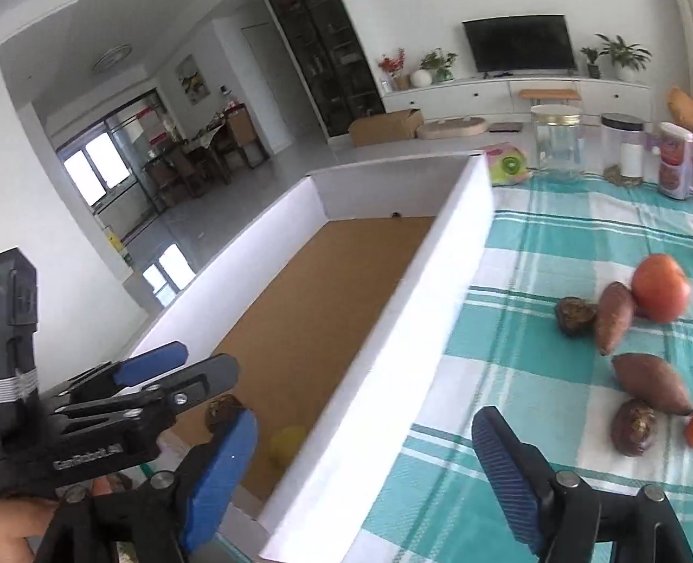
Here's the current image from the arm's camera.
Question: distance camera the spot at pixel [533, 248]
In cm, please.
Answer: About 35.3 cm

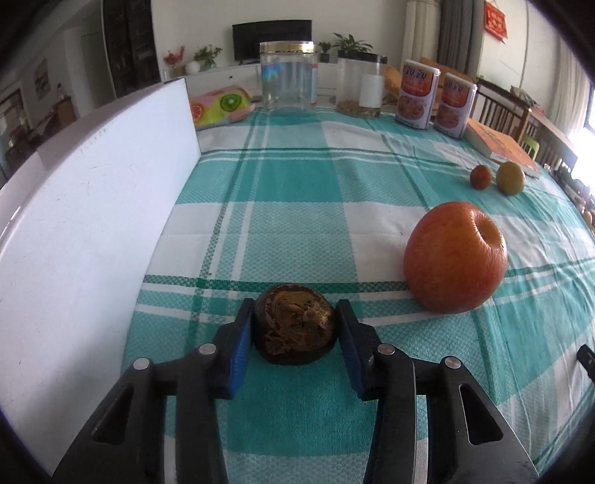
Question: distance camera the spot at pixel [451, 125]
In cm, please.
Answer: About 29.9 cm

